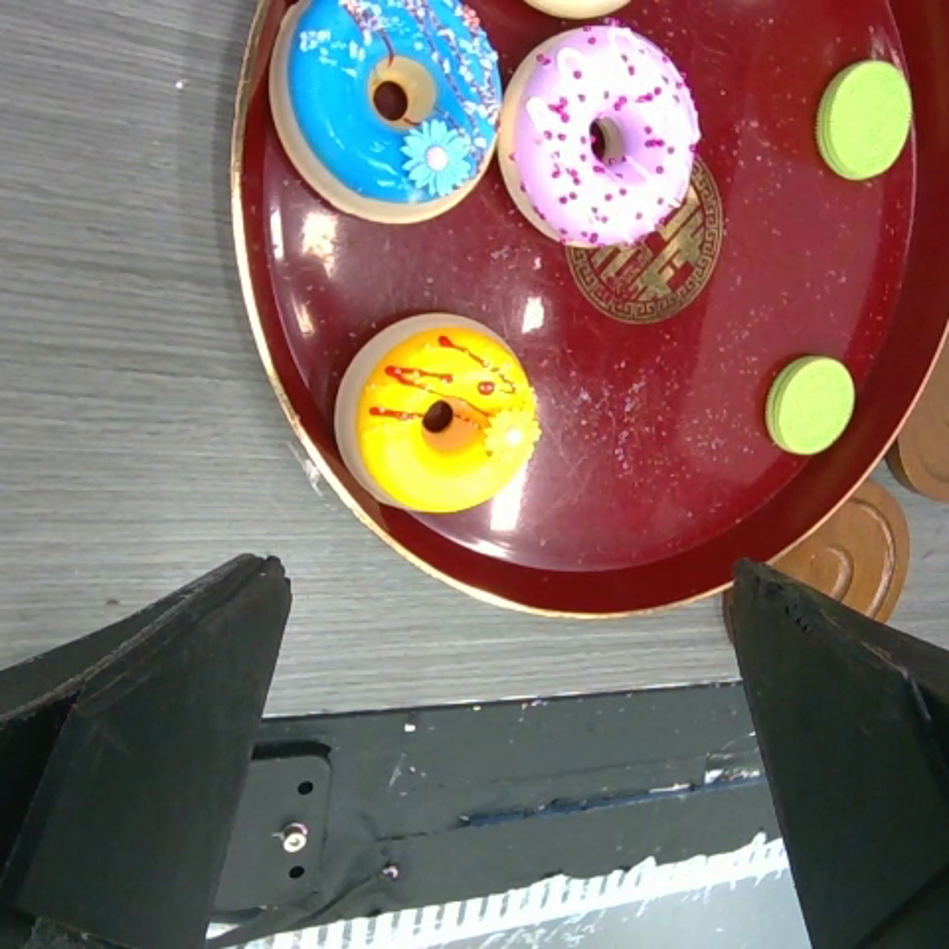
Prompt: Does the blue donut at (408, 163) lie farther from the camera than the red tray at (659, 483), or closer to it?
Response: closer

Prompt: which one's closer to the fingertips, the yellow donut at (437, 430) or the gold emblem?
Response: the yellow donut

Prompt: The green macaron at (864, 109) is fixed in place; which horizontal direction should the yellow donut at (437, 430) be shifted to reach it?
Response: right

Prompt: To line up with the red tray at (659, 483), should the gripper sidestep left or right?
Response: right

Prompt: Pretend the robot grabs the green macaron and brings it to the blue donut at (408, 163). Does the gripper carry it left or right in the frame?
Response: left

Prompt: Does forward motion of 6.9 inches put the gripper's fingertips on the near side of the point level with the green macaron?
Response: yep

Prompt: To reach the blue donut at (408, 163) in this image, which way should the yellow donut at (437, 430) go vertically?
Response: up

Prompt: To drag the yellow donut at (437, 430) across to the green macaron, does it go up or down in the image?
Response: up

